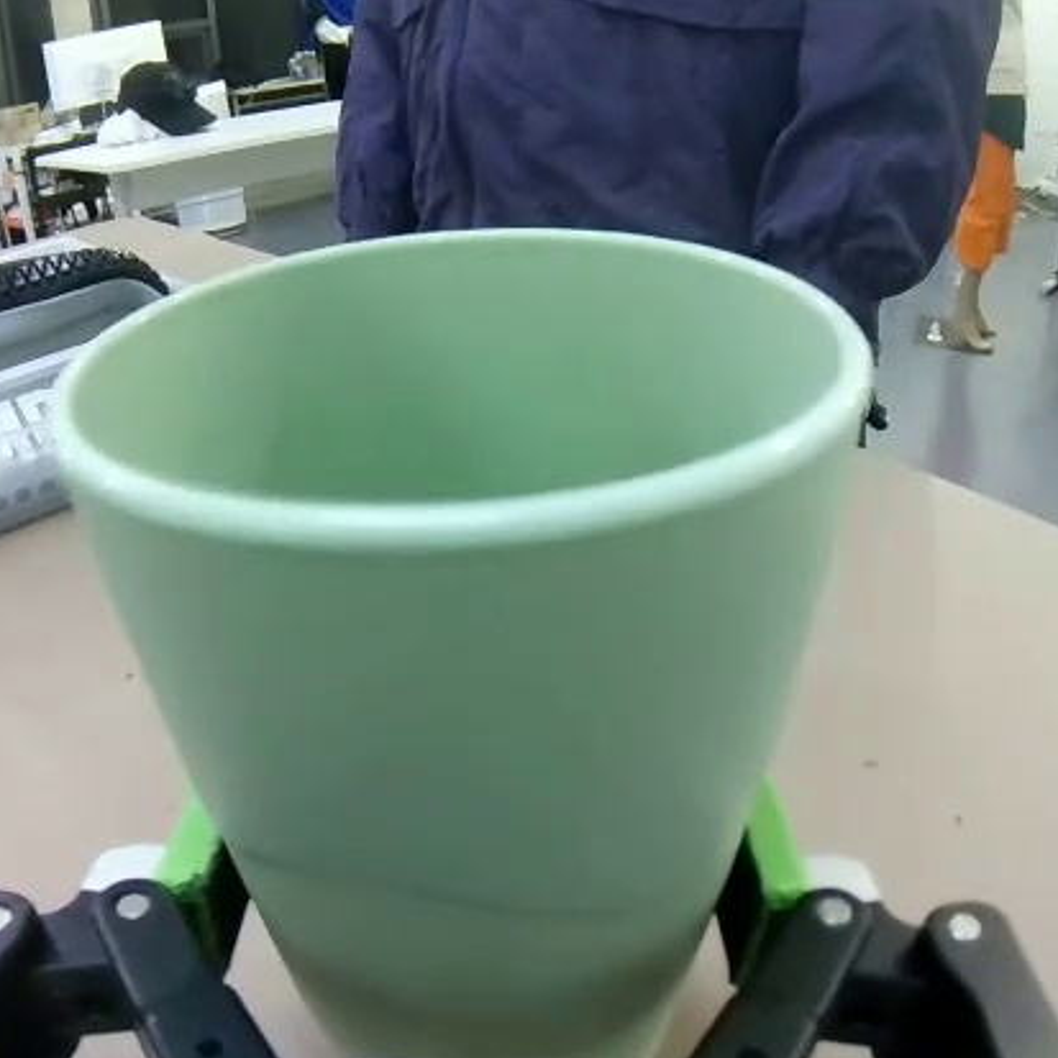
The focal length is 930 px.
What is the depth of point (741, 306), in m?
0.108
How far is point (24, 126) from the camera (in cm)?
433.4
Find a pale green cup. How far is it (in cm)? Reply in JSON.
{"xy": [562, 418], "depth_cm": 13.6}
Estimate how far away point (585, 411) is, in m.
0.135
